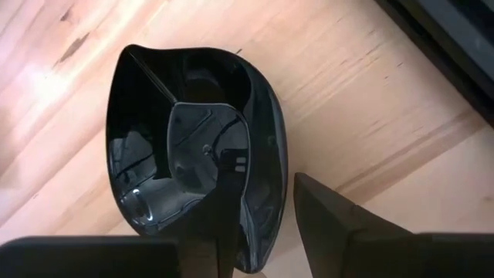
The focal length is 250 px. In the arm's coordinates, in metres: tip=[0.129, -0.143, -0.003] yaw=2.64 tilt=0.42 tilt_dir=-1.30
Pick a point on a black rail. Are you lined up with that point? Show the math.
Black rail: pixel (455, 46)
Where the gripper would land: (269, 183)
Gap right in the image ~ 0.064 m
Gap up in the image ~ 0.052 m
Image right, in the arm's axes = (cos(yaw), sin(yaw)) = (cos(2.64), sin(2.64)) = (-0.877, 0.481)
Image up, in the arm's axes = (-sin(yaw), cos(yaw)) = (-0.481, -0.877)
Move = gap right * image right + gap up * image up = 0.064 * (-0.877, 0.481) + 0.052 * (-0.481, -0.877) = (-0.081, -0.015) m
Goal = tip + move = (0.129, -0.143) + (-0.081, -0.015) = (0.048, -0.158) m
Length of the move = sqrt((-0.081)**2 + (-0.015)**2) = 0.082 m
Lined up (within 0.02 m)? 0.082 >= 0.02, so no
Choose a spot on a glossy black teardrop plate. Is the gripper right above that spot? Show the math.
Glossy black teardrop plate: pixel (193, 154)
Where the gripper would land: (269, 183)
Gap right in the image ~ -0.036 m
Gap up in the image ~ 0.012 m
Image right, in the arm's axes = (cos(yaw), sin(yaw)) = (cos(2.64), sin(2.64)) = (-0.877, 0.481)
Image up, in the arm's axes = (-sin(yaw), cos(yaw)) = (-0.481, -0.877)
Move = gap right * image right + gap up * image up = -0.036 * (-0.877, 0.481) + 0.012 * (-0.481, -0.877) = (0.026, -0.028) m
Goal = tip + move = (0.129, -0.143) + (0.026, -0.028) = (0.155, -0.171) m
Length of the move = sqrt(0.026**2 + (-0.028)**2) = 0.038 m
Lined up (within 0.02 m)? 0.038 >= 0.02, so no
